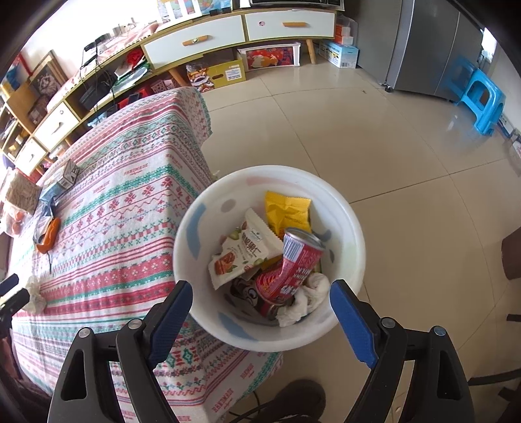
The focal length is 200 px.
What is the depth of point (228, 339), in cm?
15.5
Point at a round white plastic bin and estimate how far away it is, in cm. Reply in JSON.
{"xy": [352, 228], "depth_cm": 18.2}
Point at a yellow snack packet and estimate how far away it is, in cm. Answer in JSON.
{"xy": [287, 211], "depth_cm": 24.4}
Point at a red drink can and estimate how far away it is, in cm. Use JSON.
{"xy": [290, 267], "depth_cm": 20.8}
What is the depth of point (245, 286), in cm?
27.6
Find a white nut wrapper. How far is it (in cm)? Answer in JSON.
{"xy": [241, 254], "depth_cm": 24.8}
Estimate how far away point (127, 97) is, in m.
0.724
